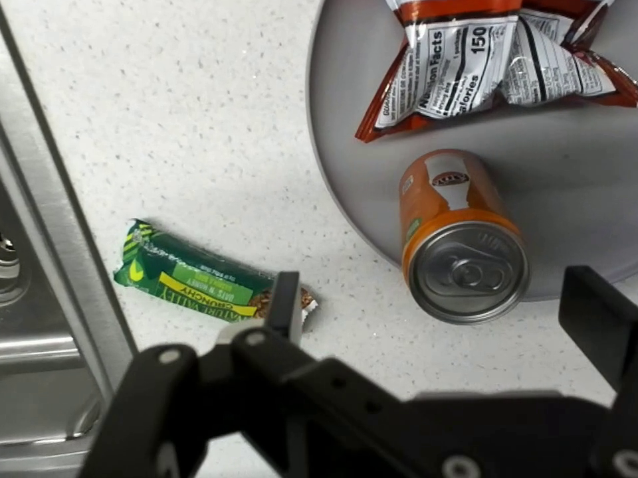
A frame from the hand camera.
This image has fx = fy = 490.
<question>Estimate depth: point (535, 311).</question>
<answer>334 millimeters</answer>
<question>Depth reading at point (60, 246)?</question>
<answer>350 millimeters</answer>
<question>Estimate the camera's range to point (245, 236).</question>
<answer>333 millimeters</answer>
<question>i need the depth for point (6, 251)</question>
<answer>362 millimeters</answer>
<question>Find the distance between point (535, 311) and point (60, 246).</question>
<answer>336 millimeters</answer>
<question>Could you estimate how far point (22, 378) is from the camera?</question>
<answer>415 millimeters</answer>
